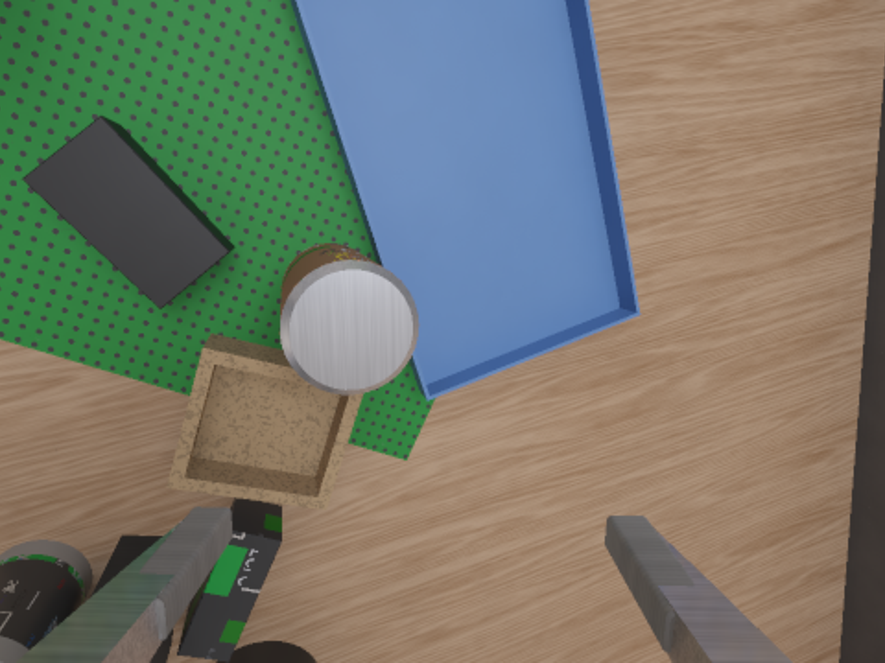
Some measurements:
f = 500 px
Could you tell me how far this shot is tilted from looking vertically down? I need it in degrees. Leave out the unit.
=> 22
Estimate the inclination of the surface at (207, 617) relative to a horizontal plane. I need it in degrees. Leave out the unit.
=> 1
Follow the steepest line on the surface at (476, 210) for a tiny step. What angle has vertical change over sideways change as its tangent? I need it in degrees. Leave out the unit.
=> 0
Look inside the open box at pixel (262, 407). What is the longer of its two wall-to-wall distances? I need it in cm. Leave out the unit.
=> 8.6
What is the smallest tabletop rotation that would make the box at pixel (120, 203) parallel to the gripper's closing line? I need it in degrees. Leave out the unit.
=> 51
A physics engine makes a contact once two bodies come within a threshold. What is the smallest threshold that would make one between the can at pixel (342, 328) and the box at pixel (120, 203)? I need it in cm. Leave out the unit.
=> 3.4
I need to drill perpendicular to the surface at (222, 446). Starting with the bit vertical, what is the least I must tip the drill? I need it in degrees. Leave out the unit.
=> 0
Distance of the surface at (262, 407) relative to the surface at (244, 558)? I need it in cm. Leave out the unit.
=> 10.1
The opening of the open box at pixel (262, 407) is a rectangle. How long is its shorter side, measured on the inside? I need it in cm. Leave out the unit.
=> 7.7
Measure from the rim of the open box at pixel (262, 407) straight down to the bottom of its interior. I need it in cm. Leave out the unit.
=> 2.8
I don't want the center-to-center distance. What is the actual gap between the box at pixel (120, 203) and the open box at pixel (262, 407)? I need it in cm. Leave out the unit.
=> 3.2
